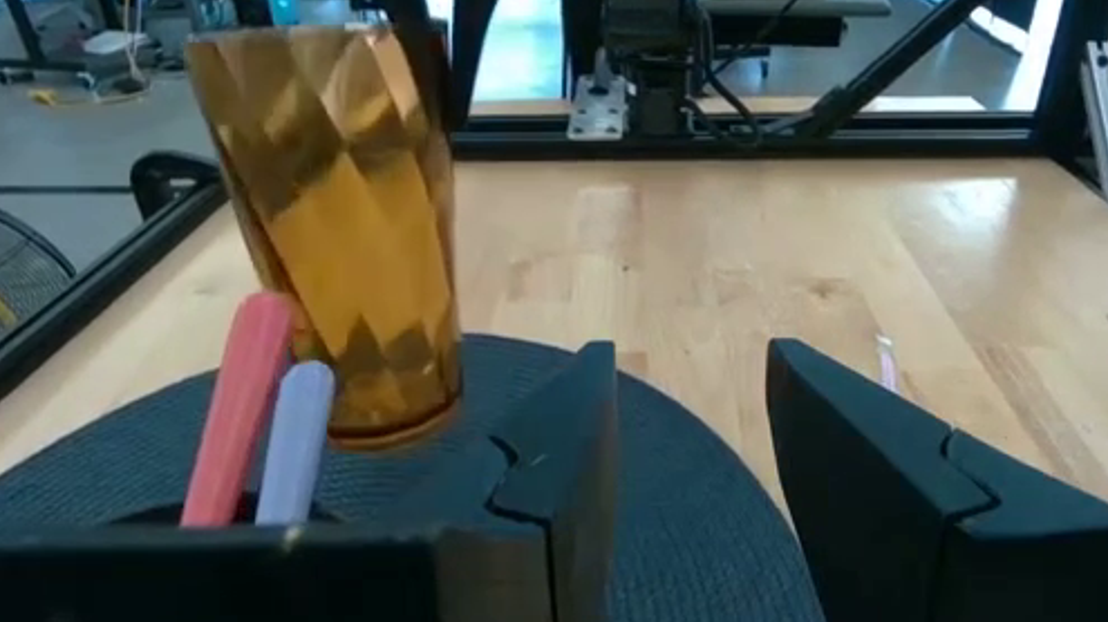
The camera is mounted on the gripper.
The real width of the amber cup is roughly 0.072 m.
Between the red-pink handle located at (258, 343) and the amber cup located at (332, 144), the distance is 0.072 m.
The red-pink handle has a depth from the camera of 0.241 m.
